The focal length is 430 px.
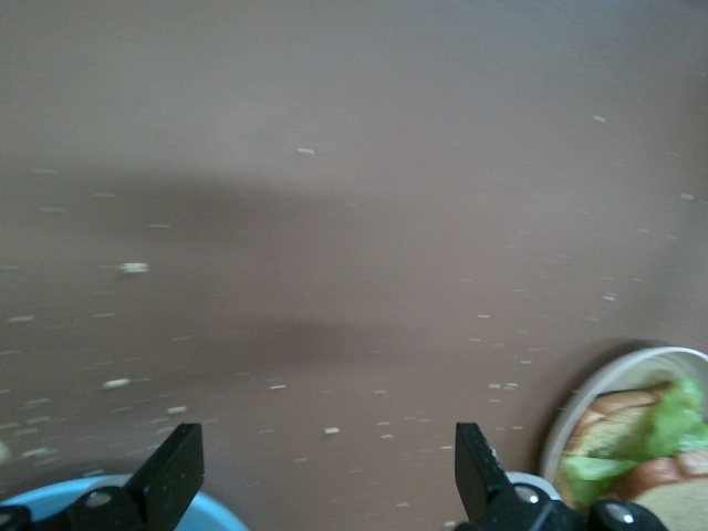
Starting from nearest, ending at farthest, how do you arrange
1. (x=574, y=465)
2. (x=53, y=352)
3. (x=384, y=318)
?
(x=53, y=352)
(x=384, y=318)
(x=574, y=465)

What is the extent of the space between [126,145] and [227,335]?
4.67 inches

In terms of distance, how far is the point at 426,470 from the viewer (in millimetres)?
330

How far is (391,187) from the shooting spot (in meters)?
0.267

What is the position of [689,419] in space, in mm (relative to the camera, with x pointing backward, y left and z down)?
(-366, -286, 129)

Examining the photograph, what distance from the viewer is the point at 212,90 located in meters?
0.226

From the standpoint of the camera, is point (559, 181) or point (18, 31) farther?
point (559, 181)

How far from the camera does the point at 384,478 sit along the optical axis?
32.0 centimetres

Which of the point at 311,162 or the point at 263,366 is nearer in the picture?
the point at 311,162

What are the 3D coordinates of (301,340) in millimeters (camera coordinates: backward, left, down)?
(-274, 36, 45)

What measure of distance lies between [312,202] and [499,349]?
0.590 ft

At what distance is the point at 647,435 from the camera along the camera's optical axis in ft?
1.158

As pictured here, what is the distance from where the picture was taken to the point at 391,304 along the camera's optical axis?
287 mm

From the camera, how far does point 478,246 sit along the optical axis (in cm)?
29.6

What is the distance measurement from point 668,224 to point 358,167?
0.266m

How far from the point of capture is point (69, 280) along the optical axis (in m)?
0.227

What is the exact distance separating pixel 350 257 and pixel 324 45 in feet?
0.401

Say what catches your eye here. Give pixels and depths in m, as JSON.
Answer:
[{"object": "sandwich", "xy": [647, 437], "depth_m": 0.353}]
